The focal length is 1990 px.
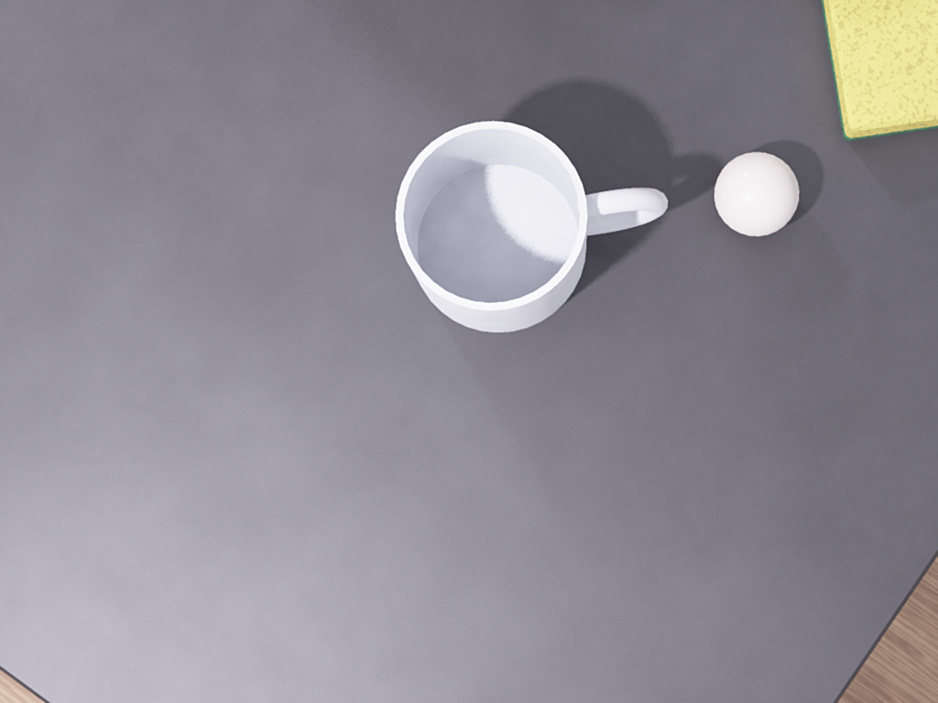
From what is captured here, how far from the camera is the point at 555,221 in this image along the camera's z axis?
0.926 m

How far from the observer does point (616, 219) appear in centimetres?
90.3

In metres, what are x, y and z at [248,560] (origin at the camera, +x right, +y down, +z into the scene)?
(-0.102, 0.097, 0.922)

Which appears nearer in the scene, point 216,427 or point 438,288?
point 438,288

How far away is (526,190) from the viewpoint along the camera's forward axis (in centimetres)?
92.9

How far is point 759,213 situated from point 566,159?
10.0 cm

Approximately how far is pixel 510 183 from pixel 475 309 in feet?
0.338

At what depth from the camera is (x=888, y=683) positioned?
158.6 cm

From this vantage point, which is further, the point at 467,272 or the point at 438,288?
the point at 467,272

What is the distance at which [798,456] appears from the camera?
91.3 cm

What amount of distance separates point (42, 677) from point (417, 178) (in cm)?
29.1

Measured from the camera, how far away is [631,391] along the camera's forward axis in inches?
36.23

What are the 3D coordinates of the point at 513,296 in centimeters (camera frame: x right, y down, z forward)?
(2.1, -2.6, 92.4)

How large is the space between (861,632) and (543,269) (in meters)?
0.220

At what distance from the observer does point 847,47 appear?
907 mm

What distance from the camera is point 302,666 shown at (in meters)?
0.915

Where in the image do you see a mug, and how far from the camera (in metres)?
(505, 224), 0.927 metres
